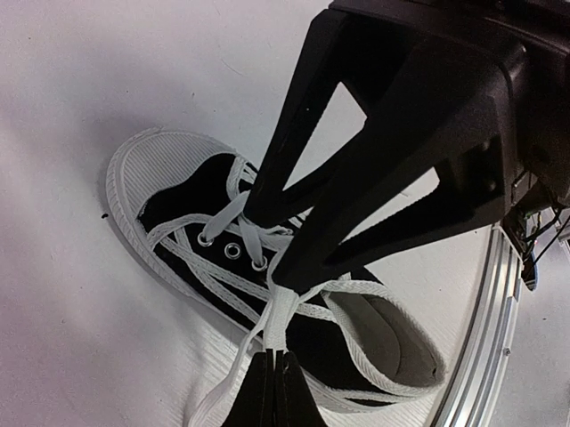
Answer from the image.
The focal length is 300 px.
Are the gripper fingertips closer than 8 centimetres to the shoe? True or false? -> False.
